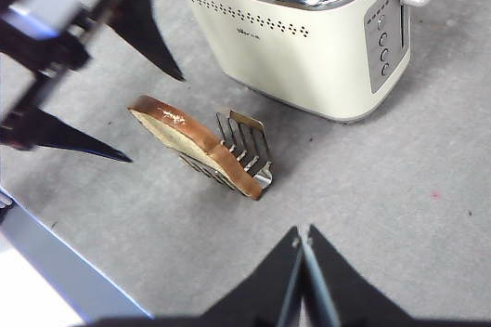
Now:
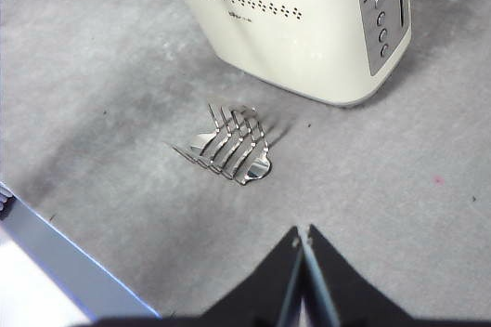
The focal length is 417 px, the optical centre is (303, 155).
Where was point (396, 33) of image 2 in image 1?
[397, 54]
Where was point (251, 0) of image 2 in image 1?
[260, 18]
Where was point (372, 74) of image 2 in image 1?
[373, 92]
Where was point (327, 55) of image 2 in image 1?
[331, 72]
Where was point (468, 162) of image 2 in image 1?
[464, 177]
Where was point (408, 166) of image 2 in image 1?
[407, 181]
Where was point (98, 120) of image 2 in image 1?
[103, 130]
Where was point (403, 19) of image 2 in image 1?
[403, 40]
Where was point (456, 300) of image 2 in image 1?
[452, 311]
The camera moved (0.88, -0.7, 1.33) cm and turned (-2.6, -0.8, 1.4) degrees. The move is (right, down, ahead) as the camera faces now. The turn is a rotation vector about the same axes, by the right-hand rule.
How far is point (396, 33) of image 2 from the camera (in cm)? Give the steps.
In image 1: (397, 54)
Lens distortion: small
With the camera's turn undone = (397, 54) rotated by (2.6, 0.8, -1.4) degrees = (402, 31)
Disparity in x = 402 - 396 = 6 px, too small to triangulate
Estimated depth ≈ 43.8 cm
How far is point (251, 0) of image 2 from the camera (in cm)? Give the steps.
In image 1: (260, 18)
Lens distortion: small
With the camera's turn undone = (260, 18) rotated by (2.6, 0.8, -1.4) degrees = (262, -2)
Disparity in x = 262 - 251 = 11 px
Pixels from centre = 262 - 303 = -41 px
Depth = (focal length × move right - pixels from centre × move ahead) / disparity = (417 × 0.88 - (-41) × 1.33) / 11 = (366.96 - (-54.53)) / 11 = 421.49 / 11 = 38.3 cm
